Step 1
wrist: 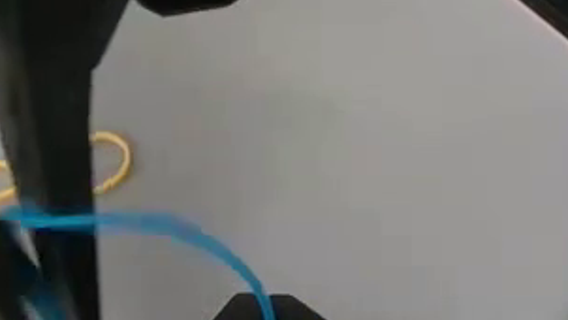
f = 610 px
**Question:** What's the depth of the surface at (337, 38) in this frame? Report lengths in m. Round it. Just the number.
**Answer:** 0.32

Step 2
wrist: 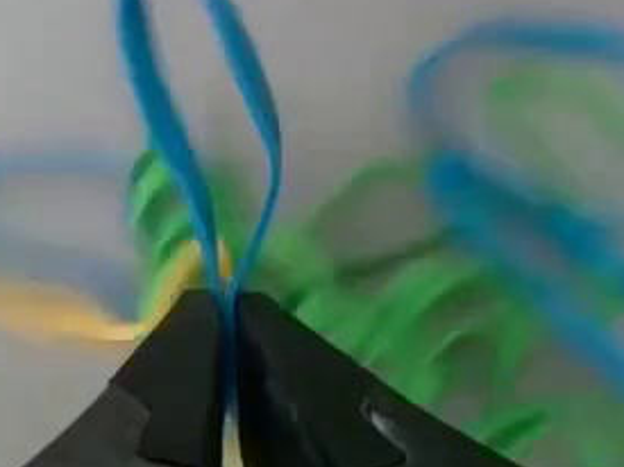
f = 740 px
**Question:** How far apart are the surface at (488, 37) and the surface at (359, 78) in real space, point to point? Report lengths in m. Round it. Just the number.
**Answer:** 0.03

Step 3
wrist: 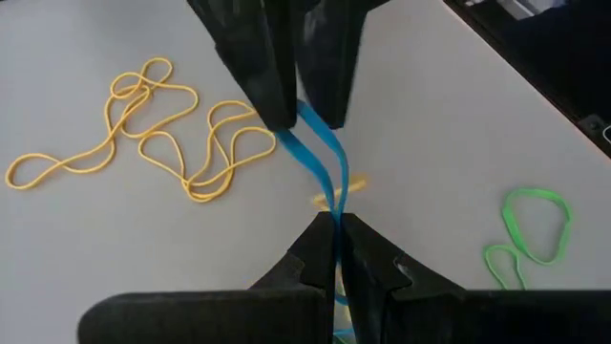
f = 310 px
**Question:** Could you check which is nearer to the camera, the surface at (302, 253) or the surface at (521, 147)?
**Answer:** surface at (302, 253)

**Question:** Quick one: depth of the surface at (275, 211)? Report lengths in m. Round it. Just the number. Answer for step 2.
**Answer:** 0.18

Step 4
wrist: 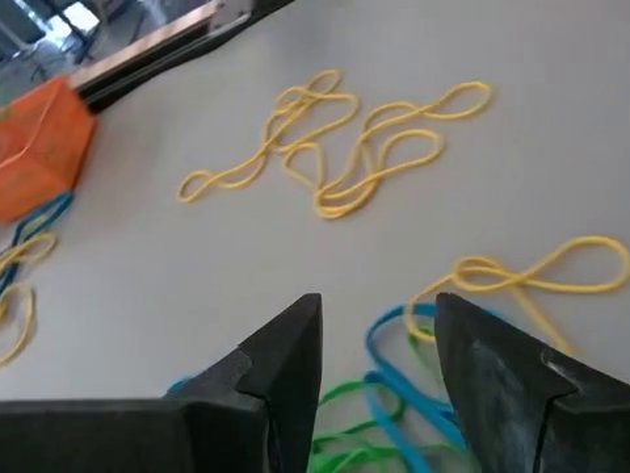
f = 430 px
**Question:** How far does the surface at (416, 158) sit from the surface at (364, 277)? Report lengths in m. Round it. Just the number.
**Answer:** 0.08

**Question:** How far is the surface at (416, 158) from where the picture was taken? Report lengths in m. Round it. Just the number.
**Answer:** 0.25

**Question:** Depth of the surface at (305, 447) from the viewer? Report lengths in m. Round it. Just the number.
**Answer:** 0.08

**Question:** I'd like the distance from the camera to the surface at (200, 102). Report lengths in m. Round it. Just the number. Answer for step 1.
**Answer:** 0.29

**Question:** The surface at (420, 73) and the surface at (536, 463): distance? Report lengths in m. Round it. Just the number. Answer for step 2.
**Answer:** 0.09

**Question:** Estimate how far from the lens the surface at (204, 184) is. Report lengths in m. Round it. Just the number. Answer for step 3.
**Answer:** 0.24

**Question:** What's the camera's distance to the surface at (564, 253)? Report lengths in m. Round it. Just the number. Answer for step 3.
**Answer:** 0.23

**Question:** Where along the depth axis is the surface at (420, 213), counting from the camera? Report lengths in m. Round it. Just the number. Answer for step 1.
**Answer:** 0.27

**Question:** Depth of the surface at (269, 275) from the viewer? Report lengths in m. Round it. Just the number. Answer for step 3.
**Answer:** 0.06

